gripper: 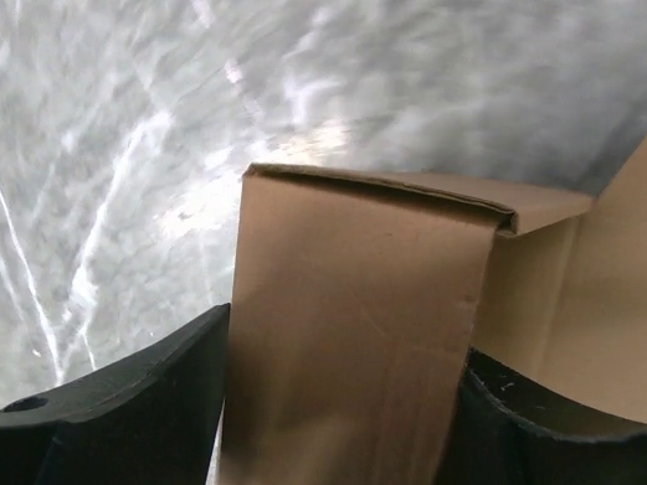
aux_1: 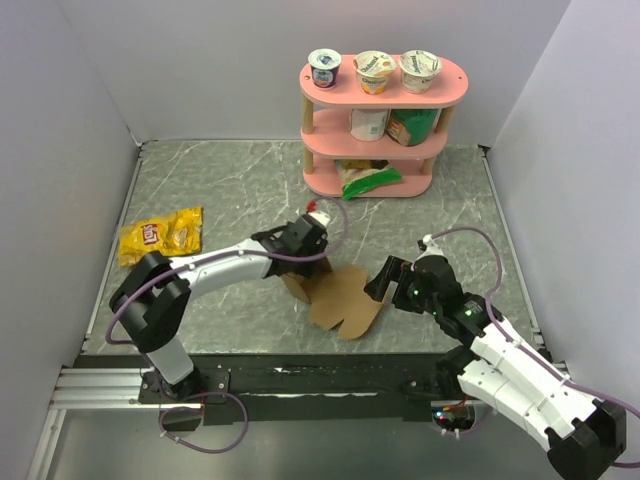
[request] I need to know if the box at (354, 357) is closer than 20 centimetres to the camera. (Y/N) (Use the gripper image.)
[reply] Y
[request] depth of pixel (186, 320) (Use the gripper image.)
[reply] 22.5 centimetres, roughly.
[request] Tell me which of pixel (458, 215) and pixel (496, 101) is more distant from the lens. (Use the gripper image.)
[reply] The more distant is pixel (496, 101).
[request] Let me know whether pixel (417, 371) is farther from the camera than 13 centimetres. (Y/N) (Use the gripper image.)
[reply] N
